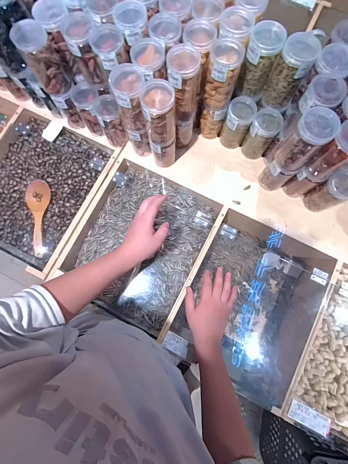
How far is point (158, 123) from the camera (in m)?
0.508
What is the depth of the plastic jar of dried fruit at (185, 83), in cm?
49.5
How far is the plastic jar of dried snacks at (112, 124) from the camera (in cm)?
62.2
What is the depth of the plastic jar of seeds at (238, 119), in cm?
60.4
